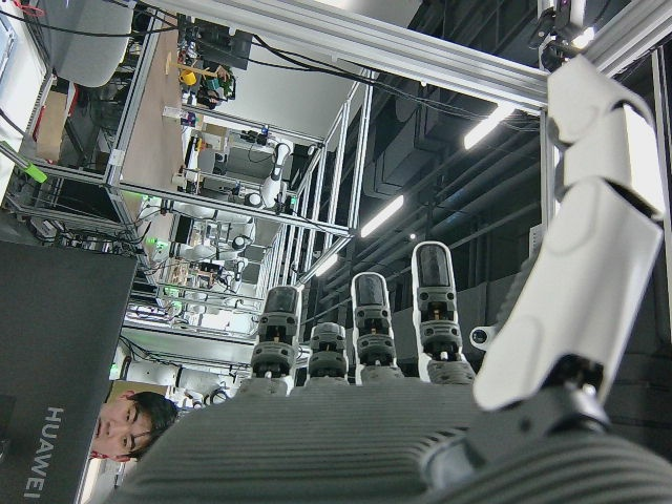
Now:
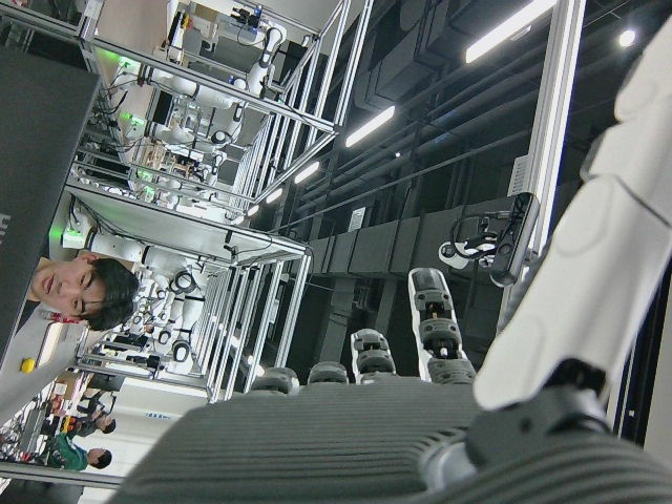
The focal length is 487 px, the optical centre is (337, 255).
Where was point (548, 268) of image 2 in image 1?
on the gripper
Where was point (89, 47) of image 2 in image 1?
[115, 191]
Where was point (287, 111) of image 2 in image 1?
[301, 222]
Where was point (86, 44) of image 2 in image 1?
[113, 189]
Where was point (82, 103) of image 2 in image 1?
[123, 288]
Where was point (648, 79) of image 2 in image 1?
moved
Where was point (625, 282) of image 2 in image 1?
moved
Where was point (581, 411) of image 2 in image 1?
on the gripper
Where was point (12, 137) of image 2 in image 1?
[61, 331]
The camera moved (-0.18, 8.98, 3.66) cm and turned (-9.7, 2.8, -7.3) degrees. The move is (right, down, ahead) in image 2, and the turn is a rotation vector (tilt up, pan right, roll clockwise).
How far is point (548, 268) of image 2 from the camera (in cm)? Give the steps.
In image 1: it moves with the camera, so can't triangulate
Depth ≈ 10.7 cm
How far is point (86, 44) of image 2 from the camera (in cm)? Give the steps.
In image 1: (113, 189)
Lens distortion: small
Corrected for the turn = (113, 189) rotated by (9.7, -2.8, 7.3) degrees = (89, 68)
Shift in y = 68 - 44 = 24 px
Pixels from centre = 68 - 255 = -187 px
Depth = (focal length · move down - pixels from centre · move ahead) / shift = (487 · 8.98 - (-187) · 3.66) / 24 = (4373.26 - (-684.42)) / 24 = 5057.68 / 24 = 210.7 cm
